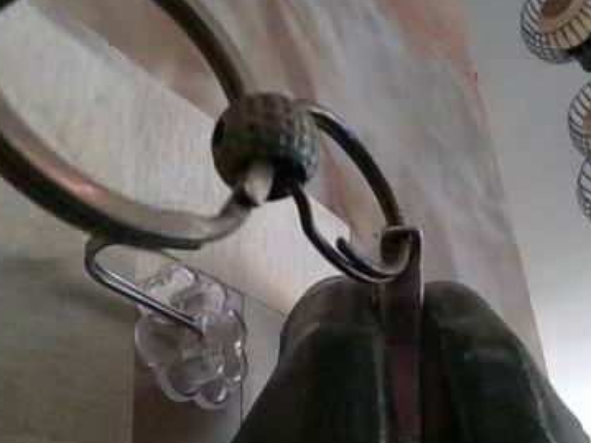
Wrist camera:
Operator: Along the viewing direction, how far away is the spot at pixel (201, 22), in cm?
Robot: 10.0 cm.
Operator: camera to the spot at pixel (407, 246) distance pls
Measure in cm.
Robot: 9.1 cm.
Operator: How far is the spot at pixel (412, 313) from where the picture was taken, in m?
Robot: 0.086 m.
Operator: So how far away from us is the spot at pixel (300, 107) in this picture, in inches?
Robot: 3.4 in.
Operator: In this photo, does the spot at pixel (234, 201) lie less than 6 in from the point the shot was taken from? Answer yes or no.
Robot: Yes.
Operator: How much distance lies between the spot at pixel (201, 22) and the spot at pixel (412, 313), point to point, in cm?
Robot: 5.2 cm.
